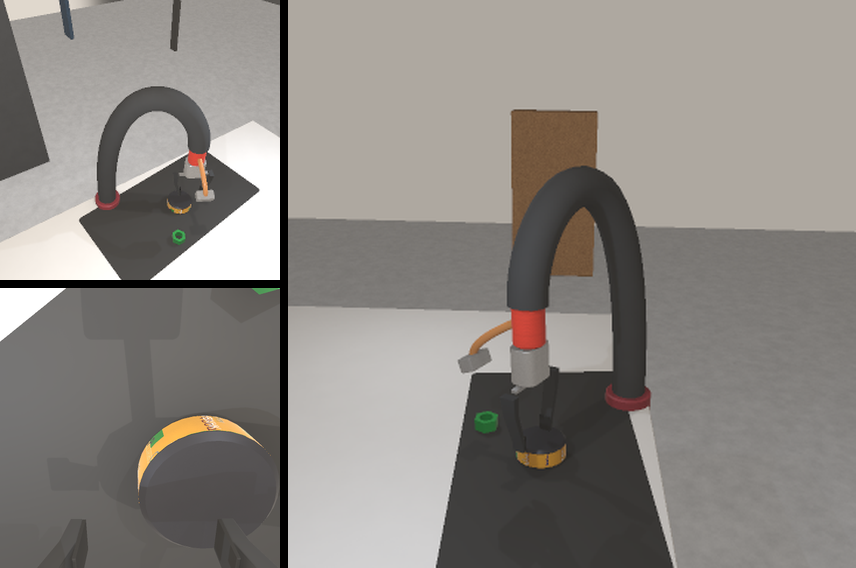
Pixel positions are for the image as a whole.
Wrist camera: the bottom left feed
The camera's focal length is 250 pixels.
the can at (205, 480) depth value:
5.7 inches
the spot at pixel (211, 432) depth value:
5.4 inches
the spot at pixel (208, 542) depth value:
6.4 inches
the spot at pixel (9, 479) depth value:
7.2 inches
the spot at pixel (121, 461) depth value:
7.0 inches
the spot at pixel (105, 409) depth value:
6.4 inches
